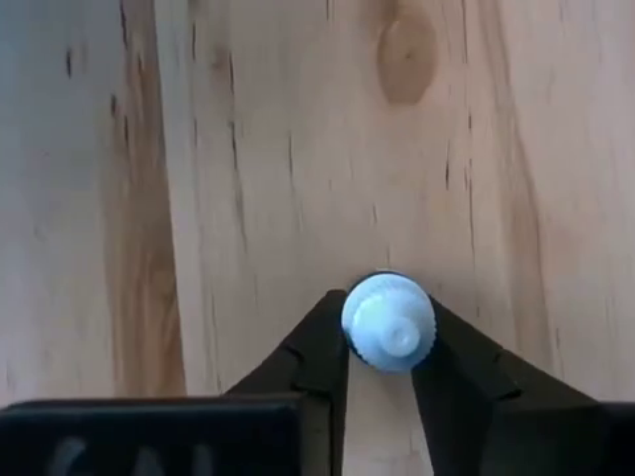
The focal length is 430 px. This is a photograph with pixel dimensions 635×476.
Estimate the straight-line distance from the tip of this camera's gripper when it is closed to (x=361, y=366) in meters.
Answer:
0.015

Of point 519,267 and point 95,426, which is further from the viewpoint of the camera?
point 519,267

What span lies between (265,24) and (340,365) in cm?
9.0

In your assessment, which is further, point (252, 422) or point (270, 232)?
point (270, 232)

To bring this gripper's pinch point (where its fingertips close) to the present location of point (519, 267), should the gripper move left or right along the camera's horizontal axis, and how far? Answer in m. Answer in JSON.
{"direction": "right", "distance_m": 0.037}

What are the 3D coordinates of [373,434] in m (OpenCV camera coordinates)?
(0.014, 0.050, 0.108)

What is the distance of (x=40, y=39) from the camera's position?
11.1 centimetres

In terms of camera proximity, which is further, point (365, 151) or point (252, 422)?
point (365, 151)

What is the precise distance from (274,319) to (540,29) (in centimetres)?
11.1

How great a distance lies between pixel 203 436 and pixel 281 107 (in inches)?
3.63

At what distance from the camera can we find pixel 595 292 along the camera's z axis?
0.374ft

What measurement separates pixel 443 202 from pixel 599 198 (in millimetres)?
47

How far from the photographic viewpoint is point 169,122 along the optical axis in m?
0.111

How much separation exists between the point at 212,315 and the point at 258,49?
0.228 feet

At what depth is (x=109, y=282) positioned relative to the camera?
107 millimetres

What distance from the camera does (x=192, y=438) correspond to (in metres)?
0.035

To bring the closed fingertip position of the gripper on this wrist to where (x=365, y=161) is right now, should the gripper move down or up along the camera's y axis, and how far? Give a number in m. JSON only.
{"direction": "up", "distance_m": 0.040}

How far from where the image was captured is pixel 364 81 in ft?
0.376

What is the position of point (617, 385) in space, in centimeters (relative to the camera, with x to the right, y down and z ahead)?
(8.4, 4.1, 11.2)

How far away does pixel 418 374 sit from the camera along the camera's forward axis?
89 mm

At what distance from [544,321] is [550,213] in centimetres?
3.0

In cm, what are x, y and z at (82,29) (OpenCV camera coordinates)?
(-5.9, -5.2, 11.1)

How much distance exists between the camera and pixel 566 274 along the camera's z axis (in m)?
0.114

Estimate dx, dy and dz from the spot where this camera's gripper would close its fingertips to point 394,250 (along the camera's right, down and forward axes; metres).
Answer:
(0.002, -0.017, 0.003)

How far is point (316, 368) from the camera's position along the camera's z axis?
2.66 inches
